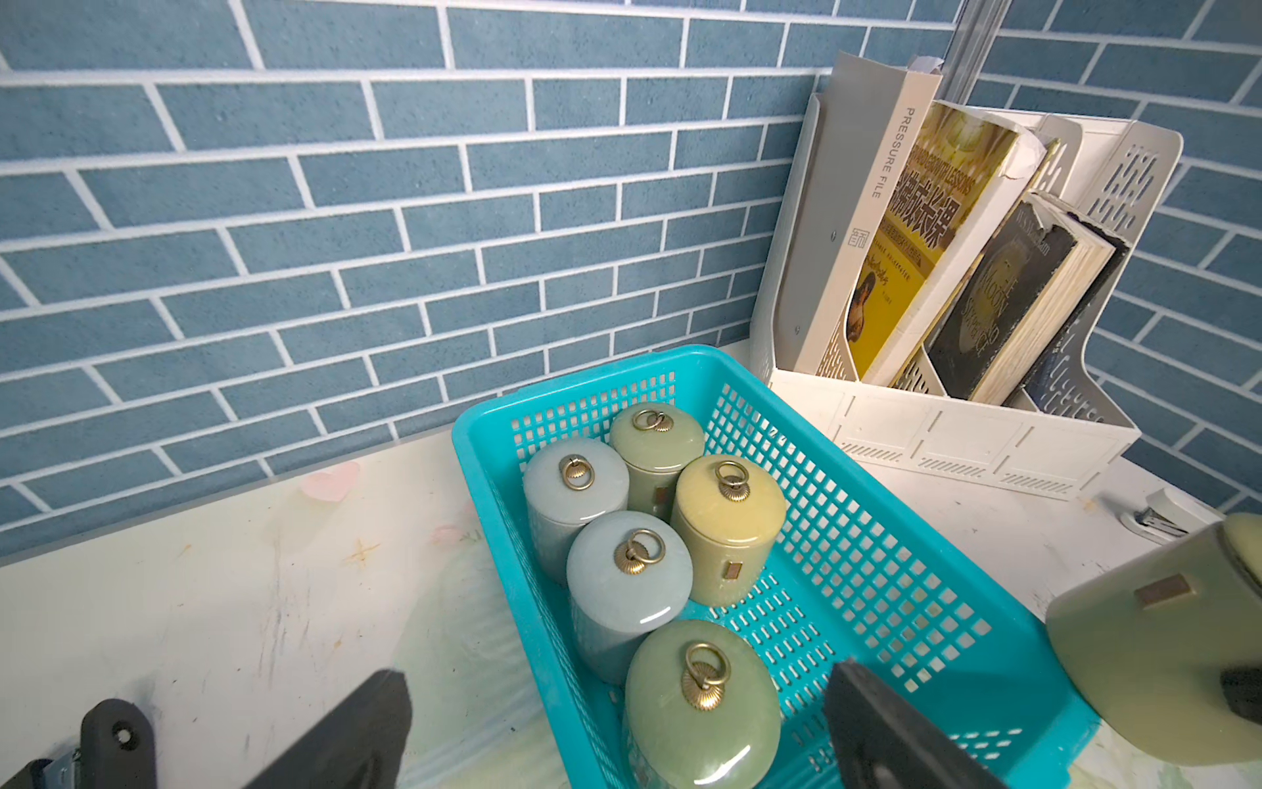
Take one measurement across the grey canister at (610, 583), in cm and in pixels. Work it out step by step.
Real size: about 7.0 cm
Edges: (570, 551), (662, 625)
Size in pixels = sqrt((662 - 570)^2 + (625 - 551)^2) = 118 px
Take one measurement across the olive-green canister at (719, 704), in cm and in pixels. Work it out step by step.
Real size: about 7.8 cm
Edges: (625, 704), (777, 704)
Size in pixels = 777 - 625 = 152 px
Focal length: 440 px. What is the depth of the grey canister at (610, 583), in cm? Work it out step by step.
Distance = focal length * real size / size in pixels = 440 * 7.0 / 118 = 26.1 cm
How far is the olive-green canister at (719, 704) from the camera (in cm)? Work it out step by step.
Distance = focal length * real size / size in pixels = 440 * 7.8 / 152 = 22.6 cm
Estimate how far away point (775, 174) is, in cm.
53.2
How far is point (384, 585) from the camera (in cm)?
36.4
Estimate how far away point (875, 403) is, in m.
0.425
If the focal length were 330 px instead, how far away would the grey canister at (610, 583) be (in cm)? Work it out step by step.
Distance = focal length * real size / size in pixels = 330 * 7.0 / 118 = 19.6 cm
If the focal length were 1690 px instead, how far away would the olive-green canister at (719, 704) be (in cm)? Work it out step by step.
Distance = focal length * real size / size in pixels = 1690 * 7.8 / 152 = 86.7 cm
